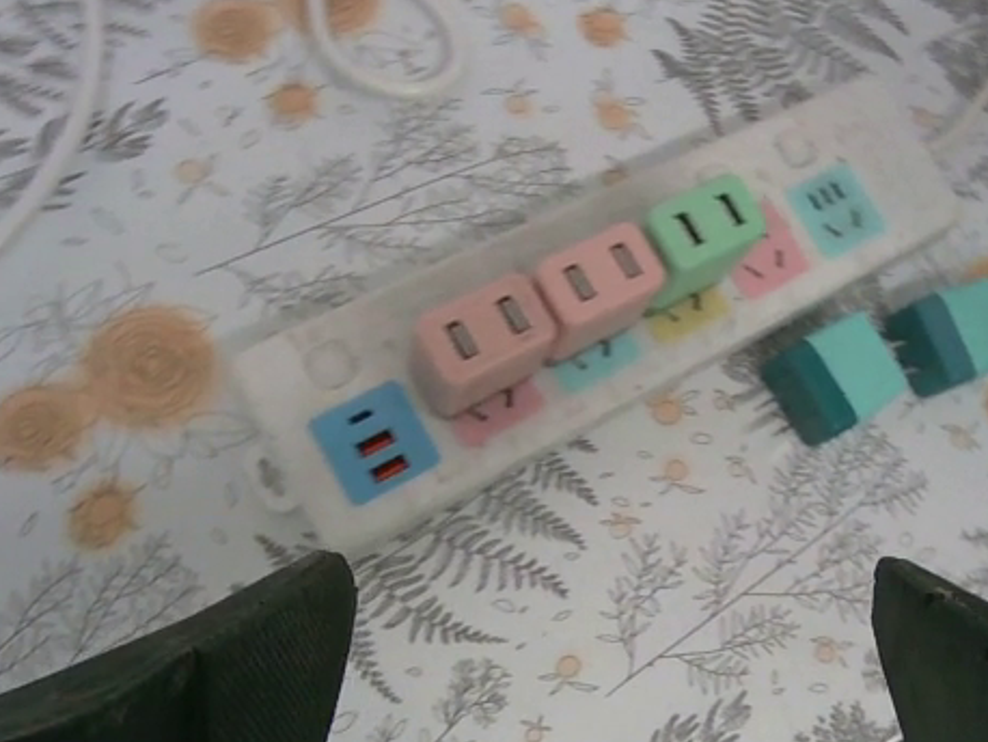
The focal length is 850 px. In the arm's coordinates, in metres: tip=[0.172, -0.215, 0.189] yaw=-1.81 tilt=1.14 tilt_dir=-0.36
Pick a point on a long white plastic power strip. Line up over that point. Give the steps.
Long white plastic power strip: at (277, 378)
Going straight down, the gripper lands at: (487, 629)
Offset right in the image ≈ -0.078 m
Offset up in the image ≈ 0.080 m
Image right, in the arm's axes = (cos(yaw), sin(yaw)) = (cos(-1.81), sin(-1.81)) = (-0.237, -0.972)
Image up, in the arm's axes = (-sin(yaw), cos(yaw)) = (0.972, -0.237)
Move = offset right * image right + offset up * image up = -0.078 * (-0.237, -0.972) + 0.080 * (0.972, -0.237) = (0.096, 0.057) m
Target = tip + move = (0.172, -0.215) + (0.096, 0.057) = (0.268, -0.158) m
Length of the move = sqrt(0.096^2 + 0.057^2) = 0.112 m
Lined up before moving (within 0.02 m)? 0.112 >= 0.02, so no
